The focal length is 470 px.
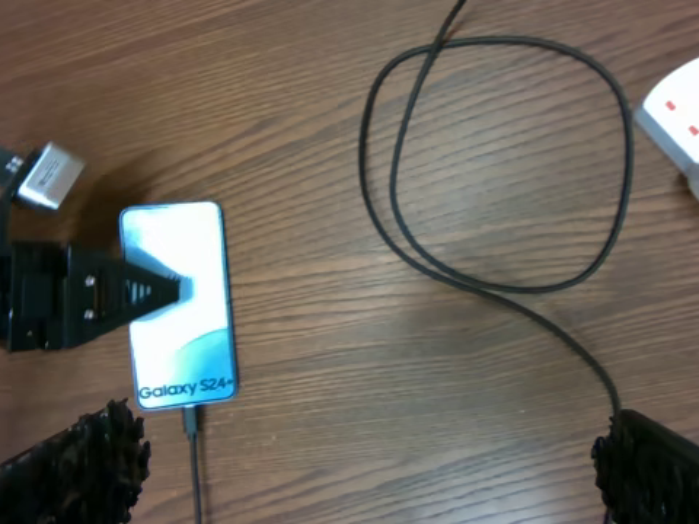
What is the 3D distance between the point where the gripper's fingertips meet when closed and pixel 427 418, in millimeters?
283

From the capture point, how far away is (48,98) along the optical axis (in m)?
0.425

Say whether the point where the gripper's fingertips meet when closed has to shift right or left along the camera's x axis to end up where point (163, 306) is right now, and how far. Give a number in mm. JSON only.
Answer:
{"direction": "left", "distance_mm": 143}

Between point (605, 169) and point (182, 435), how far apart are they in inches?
15.49

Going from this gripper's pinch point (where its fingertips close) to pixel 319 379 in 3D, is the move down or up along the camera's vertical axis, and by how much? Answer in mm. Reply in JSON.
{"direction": "down", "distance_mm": 58}

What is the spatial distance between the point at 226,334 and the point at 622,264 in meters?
0.305

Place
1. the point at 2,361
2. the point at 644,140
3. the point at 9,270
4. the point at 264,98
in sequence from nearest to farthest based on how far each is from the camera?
the point at 9,270, the point at 644,140, the point at 264,98, the point at 2,361

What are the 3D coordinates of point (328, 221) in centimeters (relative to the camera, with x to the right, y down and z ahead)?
(-1.6, -3.1, 37.3)

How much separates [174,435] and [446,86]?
0.358 metres

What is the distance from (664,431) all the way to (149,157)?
0.412 metres

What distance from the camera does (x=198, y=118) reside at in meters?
0.396

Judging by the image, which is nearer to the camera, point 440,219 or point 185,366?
point 440,219

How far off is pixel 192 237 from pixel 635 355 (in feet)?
1.144

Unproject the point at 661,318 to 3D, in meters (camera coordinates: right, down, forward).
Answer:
(0.225, 0.040, 0.324)

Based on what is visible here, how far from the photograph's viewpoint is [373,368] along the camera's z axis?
0.367 m

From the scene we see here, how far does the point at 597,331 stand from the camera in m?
0.333

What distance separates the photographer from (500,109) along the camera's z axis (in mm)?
345

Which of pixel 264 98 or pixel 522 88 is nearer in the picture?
pixel 522 88

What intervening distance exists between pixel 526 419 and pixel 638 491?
0.287m

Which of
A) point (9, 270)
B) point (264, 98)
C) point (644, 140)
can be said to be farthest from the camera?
point (264, 98)

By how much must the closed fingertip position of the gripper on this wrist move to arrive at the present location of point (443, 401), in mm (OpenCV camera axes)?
(66, 72, 262)

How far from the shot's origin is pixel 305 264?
0.378 metres

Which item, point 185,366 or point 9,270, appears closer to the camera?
point 9,270

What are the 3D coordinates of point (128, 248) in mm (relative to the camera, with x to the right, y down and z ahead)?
(-180, -11, 400)

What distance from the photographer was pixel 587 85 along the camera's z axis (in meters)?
0.332

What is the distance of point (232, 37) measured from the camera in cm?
38.9

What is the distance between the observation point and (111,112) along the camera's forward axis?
413 mm
